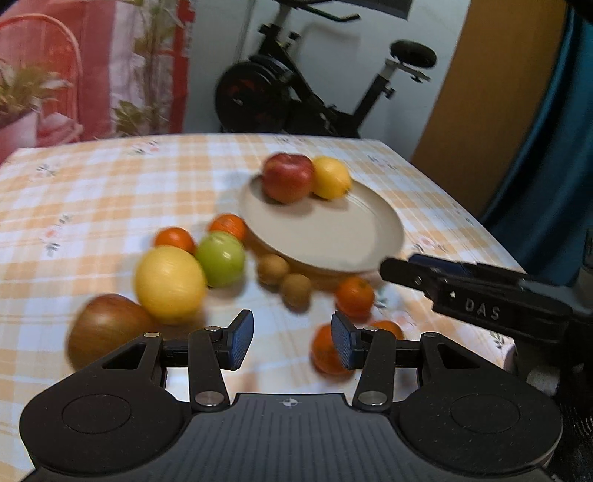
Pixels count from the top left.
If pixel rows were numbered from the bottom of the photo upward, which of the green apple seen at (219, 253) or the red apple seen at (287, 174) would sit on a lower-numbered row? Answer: the green apple
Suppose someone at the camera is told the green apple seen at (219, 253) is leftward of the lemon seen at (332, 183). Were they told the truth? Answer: yes
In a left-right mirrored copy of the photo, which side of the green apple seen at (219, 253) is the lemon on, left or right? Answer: left
